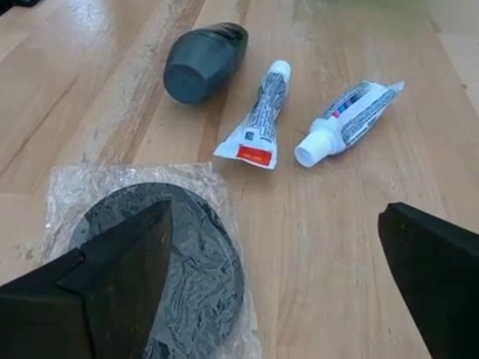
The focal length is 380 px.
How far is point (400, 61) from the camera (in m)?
0.324
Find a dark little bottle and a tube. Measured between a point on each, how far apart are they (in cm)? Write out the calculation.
Dark little bottle: at (208, 49), depth: about 25.1 cm
Tube: at (346, 121), depth: about 23.5 cm
Offset across the image: about 9.9 cm
Depth offset = 25.1 - 23.5 = 1.6 cm
Total distance = sqrt(offset across the image^2 + depth offset^2) = sqrt(9.9^2 + 1.6^2) = 10.0 cm
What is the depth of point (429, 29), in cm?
36.6
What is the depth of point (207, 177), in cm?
22.3
